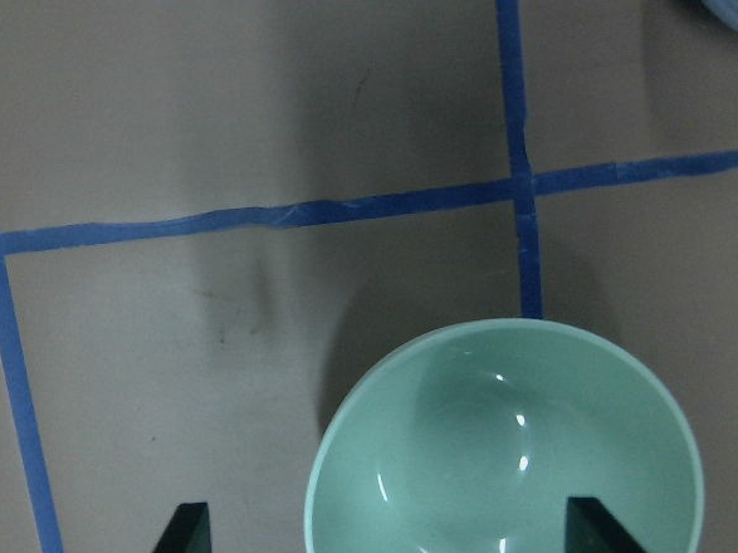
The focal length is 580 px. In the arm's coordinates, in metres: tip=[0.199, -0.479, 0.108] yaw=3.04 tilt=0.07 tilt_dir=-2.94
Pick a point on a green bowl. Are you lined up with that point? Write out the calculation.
Green bowl: pixel (454, 455)
Spot straight below the gripper: (360, 432)
Offset right in the picture: about 0.048 m
Offset up in the picture: about -0.025 m
Picture right, in the arm's axes = (cos(yaw), sin(yaw)) = (cos(3.04), sin(3.04)) = (-0.995, 0.101)
Picture up, in the arm's axes = (-sin(yaw), cos(yaw)) = (-0.101, -0.995)
Move = offset right * picture right + offset up * picture up = 0.048 * (-0.995, 0.101) + (-0.025) * (-0.101, -0.995) = (-0.045, 0.030) m
Goal = tip + move = (0.199, -0.479) + (-0.045, 0.030) = (0.154, -0.449) m
Length of the move = sqrt((-0.045)^2 + 0.030^2) = 0.054 m
Lined up (within 0.02 m)? 0.054 >= 0.02, so no
